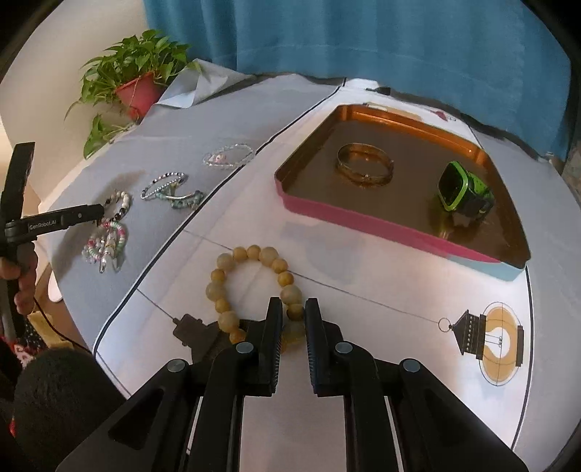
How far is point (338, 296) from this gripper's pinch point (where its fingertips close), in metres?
0.03

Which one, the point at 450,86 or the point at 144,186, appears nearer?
the point at 144,186

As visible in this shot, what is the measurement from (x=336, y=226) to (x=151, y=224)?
177 mm

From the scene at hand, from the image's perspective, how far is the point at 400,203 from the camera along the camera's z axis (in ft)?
0.60

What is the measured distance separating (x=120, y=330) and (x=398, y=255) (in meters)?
0.22

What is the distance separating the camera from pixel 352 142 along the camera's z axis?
258mm

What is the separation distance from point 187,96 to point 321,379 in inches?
26.72

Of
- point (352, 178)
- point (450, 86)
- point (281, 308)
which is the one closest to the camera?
point (281, 308)

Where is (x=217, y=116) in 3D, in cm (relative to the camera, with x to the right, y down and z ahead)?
(-14.6, -25.6, 37.0)

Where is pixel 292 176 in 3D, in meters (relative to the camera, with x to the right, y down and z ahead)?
(0.001, -0.066, 0.207)

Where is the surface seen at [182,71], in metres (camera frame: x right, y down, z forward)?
(-0.296, -0.472, 0.412)

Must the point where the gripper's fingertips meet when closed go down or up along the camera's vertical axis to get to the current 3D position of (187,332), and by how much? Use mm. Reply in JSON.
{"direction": "down", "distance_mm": 20}

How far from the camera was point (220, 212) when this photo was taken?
191 millimetres

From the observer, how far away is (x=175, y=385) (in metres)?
0.06

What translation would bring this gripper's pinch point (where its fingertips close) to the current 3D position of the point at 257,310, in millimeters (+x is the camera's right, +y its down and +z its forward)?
(-22, 4, 5)

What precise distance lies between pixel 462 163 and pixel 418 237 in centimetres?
20.6

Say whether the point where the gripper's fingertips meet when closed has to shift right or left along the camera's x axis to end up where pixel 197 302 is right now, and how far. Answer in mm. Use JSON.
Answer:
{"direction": "left", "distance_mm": 65}

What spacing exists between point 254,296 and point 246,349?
0.212ft

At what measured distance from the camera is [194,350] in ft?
0.39

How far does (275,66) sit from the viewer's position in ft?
1.62

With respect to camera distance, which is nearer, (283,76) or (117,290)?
(117,290)

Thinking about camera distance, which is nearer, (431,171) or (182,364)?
(182,364)

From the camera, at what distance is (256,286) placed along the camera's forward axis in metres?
0.14

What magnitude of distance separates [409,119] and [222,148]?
29.1cm

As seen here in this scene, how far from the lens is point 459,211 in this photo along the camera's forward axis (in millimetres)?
158

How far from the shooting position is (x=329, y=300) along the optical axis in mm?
134

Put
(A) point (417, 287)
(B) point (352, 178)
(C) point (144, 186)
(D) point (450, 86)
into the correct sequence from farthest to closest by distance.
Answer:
(D) point (450, 86) > (C) point (144, 186) > (B) point (352, 178) > (A) point (417, 287)
